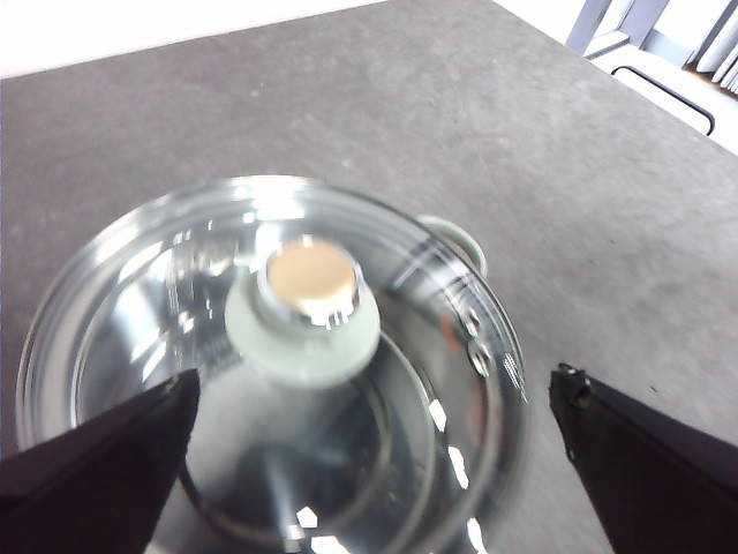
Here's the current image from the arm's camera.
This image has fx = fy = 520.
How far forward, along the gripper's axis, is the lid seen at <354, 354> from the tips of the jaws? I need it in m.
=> Close to 0.093 meters.
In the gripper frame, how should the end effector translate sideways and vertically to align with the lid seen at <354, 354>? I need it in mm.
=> Move the gripper 10 millimeters left and 43 millimeters down.
